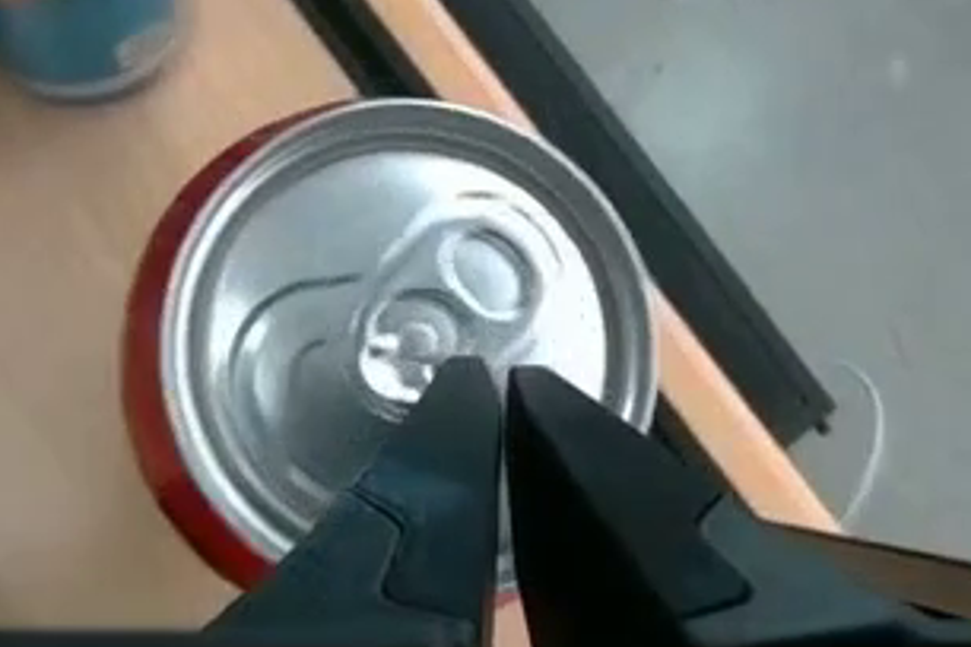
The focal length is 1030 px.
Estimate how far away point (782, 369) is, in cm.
67.2
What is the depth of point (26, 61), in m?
0.200
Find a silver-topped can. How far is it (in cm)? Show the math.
Pixel: (388, 239)
Edge pixels: (128, 408), (614, 212)
Apparent size = √((614 − 128)² + (408 − 212)²) = 524 px
Physical size ≈ 5.8 cm
Depth = focal length × physical size ÷ apparent size = 1030 × 5.8 ÷ 524 = 11.4 cm
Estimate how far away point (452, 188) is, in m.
0.116
